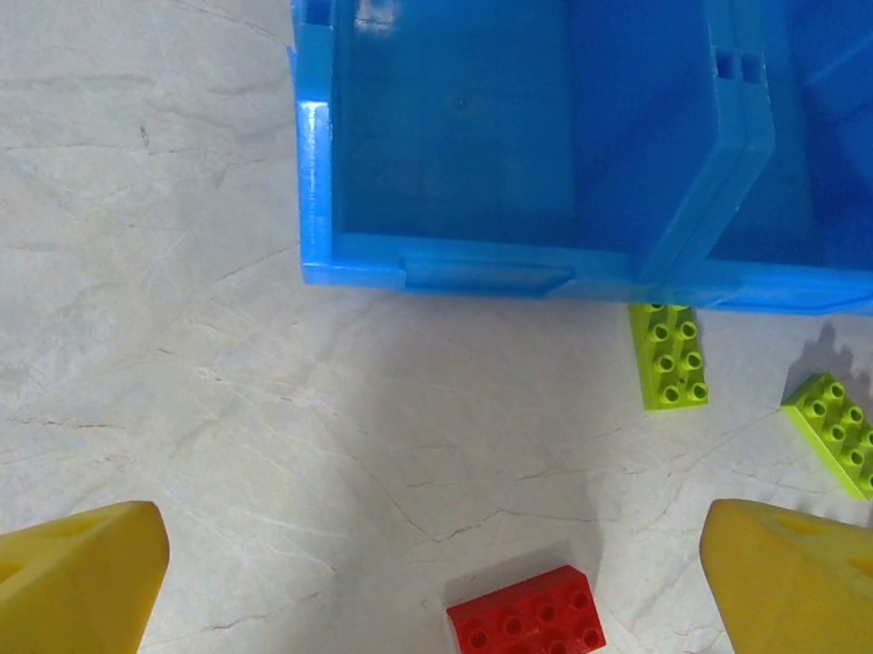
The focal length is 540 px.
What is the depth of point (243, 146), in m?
0.268
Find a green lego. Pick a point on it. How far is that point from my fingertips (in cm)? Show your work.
Where the fingertips would meet: at (433, 531), depth: about 9.3 cm
Green lego: at (664, 330), depth: about 27.6 cm
Ahead = object depth - fingertip depth = 27.6 - 9.3 = 18.3 cm
Right of the fingertips: about 12.1 cm
Down from the fingertips: about -3.4 cm
Distance = sqrt(ahead^2 + right^2 + down^2) = sqrt(18.3^2 + 12.1^2 + (-3.4)^2) = 22.2 cm
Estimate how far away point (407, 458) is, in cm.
25.4
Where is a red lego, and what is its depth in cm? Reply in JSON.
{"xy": [543, 613], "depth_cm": 23.3}
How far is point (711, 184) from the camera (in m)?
0.196
